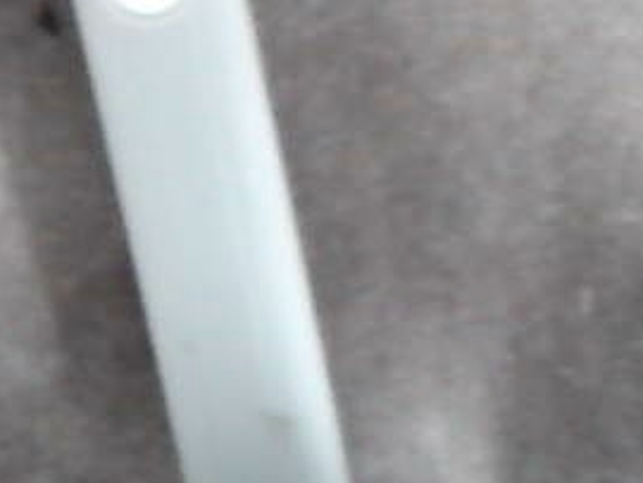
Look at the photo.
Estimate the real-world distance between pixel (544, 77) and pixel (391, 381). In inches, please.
I'd say 1.8 inches.

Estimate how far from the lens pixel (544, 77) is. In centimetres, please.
Pixel (544, 77) sits about 14.7 centimetres away.

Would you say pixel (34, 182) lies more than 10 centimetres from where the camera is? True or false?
true

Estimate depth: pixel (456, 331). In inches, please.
I'd say 5.6 inches.

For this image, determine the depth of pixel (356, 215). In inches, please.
Looks like 5.6 inches.

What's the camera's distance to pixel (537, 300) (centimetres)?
Looks like 14.4 centimetres.

